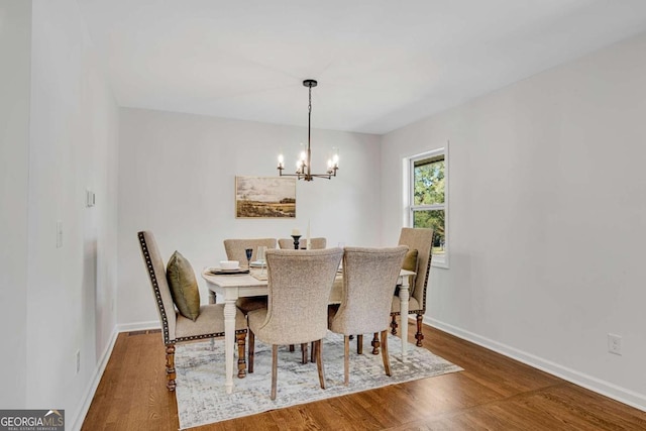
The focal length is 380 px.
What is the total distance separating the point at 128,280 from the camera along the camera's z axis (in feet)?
13.8

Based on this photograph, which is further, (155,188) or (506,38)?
(155,188)

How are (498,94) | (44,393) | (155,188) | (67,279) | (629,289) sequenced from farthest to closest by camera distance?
(155,188), (498,94), (629,289), (67,279), (44,393)

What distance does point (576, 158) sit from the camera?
9.59 feet

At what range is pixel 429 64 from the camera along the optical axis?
3.07 m

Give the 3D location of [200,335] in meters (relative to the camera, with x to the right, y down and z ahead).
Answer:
(-0.88, 0.86, 2.74)

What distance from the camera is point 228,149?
183 inches

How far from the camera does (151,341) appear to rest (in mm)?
3799

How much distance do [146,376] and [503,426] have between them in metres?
2.50

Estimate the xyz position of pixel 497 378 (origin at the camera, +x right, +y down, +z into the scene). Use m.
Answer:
(1.34, 1.25, 2.95)

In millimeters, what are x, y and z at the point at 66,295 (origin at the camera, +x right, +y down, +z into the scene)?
(-1322, 410, 1977)

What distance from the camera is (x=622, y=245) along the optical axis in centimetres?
263

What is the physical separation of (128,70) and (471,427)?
11.8ft

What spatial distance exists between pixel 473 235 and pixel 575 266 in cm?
107

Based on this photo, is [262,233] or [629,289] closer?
[629,289]

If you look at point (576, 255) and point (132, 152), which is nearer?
point (576, 255)

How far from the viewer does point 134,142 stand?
4.26 meters

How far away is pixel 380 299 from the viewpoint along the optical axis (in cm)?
288

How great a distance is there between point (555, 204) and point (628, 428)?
5.16 ft

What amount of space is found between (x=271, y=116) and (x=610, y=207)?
11.2 feet

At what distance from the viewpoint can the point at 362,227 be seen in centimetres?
542

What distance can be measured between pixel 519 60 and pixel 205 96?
2837 millimetres

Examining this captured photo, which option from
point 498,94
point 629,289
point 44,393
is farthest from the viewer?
point 498,94
